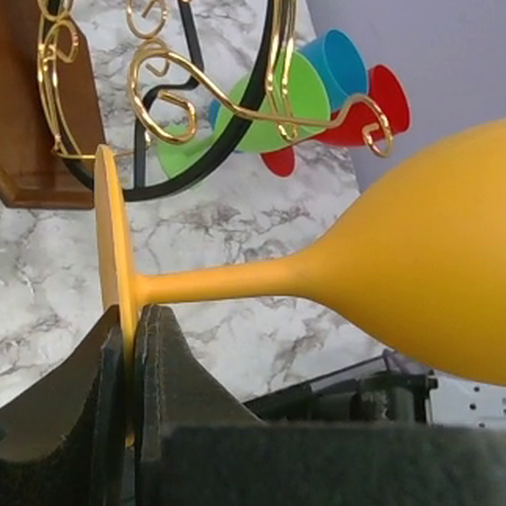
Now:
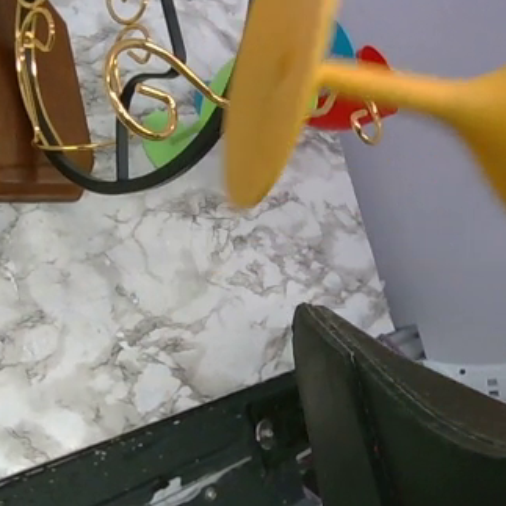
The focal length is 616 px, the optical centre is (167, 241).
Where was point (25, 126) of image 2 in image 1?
[45, 135]
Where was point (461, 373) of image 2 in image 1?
[475, 390]
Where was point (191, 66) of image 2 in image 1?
[210, 77]
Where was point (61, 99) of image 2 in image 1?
[80, 110]
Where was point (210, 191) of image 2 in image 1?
[222, 204]
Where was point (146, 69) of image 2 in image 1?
[164, 81]
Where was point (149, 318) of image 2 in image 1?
hidden
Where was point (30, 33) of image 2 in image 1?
[52, 46]
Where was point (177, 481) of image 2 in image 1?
hidden
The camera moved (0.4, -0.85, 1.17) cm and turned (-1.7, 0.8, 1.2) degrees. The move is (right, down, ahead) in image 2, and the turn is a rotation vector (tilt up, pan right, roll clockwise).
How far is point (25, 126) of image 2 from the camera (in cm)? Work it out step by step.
In image 1: (45, 135)
Lens distortion: small
Corrected for the turn = (45, 135) rotated by (1.7, -0.8, -1.2) degrees = (33, 118)
Parallax in x = 33 − 25 = 8 px, too small to triangulate
Estimated depth ≈ 52.8 cm
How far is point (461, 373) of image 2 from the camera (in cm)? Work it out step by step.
In image 1: (475, 390)
Lens distortion: small
Corrected for the turn = (475, 390) rotated by (1.7, -0.8, -1.2) degrees = (465, 364)
Parallax in y = 364 − 373 = -9 px, too small to triangulate
Estimated depth ≈ 58.9 cm
